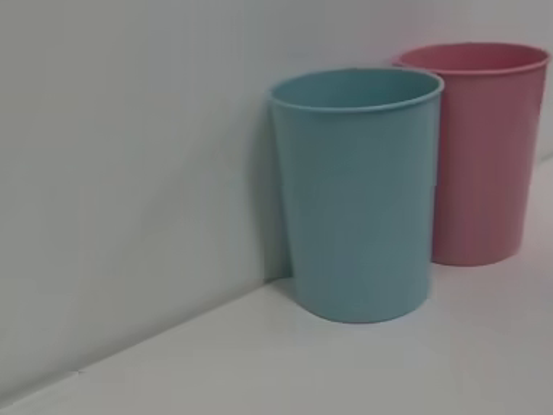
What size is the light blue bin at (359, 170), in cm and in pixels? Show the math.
Actual size ≈ 26.4 cm
Edge pixels: (356, 68), (356, 321)
Size in pixels = 321 - 68 = 253 px
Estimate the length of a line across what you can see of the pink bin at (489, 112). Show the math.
Actual size ≈ 26.6 cm
Edge pixels: (473, 42), (473, 264)
Size in pixels = 264 - 42 = 222 px
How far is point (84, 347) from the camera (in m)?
0.558
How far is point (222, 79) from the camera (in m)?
0.543
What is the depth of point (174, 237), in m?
0.573
